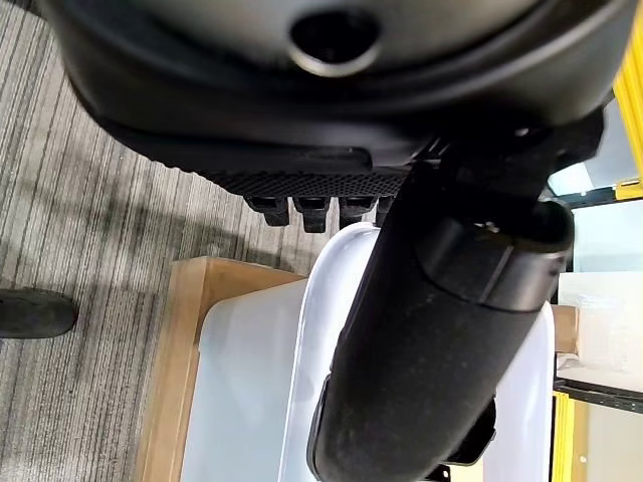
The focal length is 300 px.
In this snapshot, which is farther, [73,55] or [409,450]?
[409,450]

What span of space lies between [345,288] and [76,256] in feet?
1.483

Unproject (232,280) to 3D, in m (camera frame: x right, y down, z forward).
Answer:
(-0.148, 0.039, 0.427)

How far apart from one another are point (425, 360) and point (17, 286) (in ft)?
1.868

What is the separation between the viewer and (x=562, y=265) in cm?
6.4

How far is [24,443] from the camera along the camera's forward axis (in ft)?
1.326

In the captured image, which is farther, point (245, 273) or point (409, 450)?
point (245, 273)

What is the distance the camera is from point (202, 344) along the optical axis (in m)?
0.426

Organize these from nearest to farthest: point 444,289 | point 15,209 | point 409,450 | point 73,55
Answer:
point 73,55
point 444,289
point 409,450
point 15,209

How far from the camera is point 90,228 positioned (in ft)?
1.508

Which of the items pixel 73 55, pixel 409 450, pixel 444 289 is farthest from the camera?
pixel 409 450

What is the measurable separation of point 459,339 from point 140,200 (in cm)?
56.2

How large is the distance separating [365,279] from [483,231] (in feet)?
0.106

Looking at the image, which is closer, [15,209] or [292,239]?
[15,209]

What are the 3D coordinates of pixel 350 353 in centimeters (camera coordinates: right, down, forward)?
(0.4, 2.9, 8.9)

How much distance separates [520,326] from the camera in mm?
70

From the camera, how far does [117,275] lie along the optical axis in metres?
0.476

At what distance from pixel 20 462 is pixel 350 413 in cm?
58.6

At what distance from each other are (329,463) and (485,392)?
5.8 cm

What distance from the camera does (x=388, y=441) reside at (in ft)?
0.294

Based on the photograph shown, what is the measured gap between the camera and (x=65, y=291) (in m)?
0.441

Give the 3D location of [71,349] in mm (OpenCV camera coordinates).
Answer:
(-389, 141, 441)

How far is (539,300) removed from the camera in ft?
0.221
